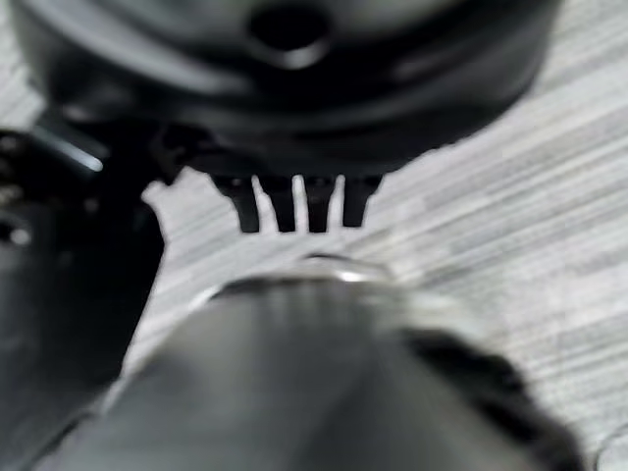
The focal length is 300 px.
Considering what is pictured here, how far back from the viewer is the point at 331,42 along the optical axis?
44 mm

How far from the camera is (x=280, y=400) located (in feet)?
0.264

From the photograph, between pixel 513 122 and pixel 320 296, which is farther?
pixel 513 122

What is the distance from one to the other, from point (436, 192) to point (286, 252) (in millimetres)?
326

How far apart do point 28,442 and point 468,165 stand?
64.2cm

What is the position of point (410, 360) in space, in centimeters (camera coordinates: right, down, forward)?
(3.7, 4.4, 11.3)

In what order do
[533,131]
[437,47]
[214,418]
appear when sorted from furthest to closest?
[533,131] > [214,418] > [437,47]

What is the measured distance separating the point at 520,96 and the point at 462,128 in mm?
14

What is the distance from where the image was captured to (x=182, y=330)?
0.361ft

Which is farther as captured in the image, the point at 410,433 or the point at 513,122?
the point at 513,122

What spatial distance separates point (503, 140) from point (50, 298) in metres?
0.667

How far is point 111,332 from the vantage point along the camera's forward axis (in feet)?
0.190

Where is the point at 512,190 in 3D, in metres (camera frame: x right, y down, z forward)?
(0.361, -0.099, 0.537)

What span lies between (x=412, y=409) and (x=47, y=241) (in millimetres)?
97

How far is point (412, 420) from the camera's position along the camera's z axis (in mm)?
86

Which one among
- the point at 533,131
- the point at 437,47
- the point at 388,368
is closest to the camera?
the point at 437,47

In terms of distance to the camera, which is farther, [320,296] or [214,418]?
[320,296]

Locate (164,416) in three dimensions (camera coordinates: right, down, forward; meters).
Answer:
(-0.036, 0.041, 0.072)

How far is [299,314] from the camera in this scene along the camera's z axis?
12.2 centimetres

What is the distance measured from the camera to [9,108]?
979mm

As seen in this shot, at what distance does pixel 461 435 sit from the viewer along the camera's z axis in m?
0.089

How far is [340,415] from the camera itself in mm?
80

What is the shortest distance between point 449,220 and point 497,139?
6.74 inches
